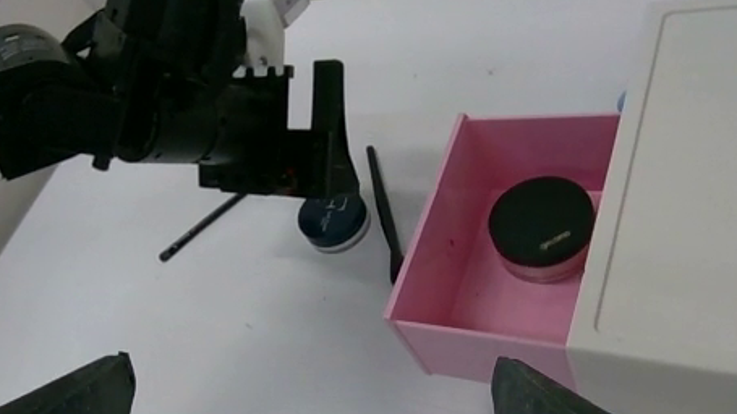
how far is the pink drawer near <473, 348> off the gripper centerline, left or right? right: 0.080 m
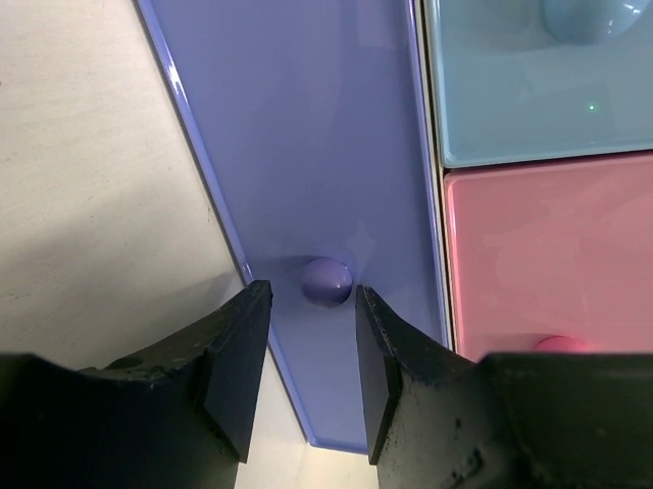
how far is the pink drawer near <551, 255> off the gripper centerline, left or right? right: 0.074 m
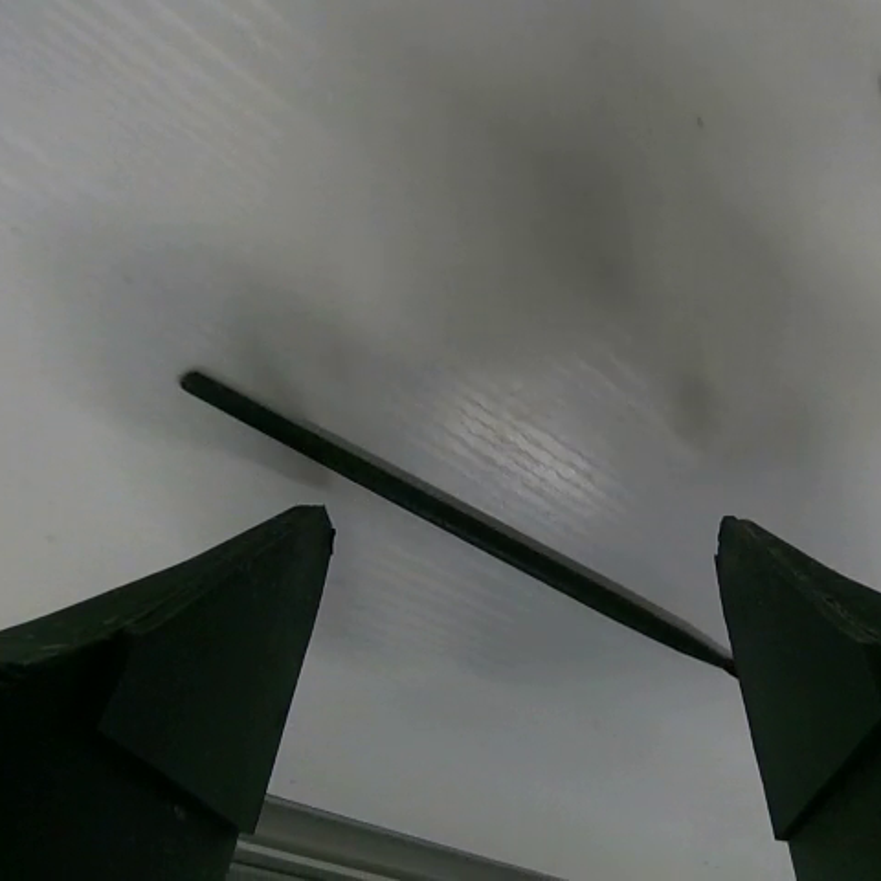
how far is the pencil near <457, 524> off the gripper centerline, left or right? left: 0.015 m
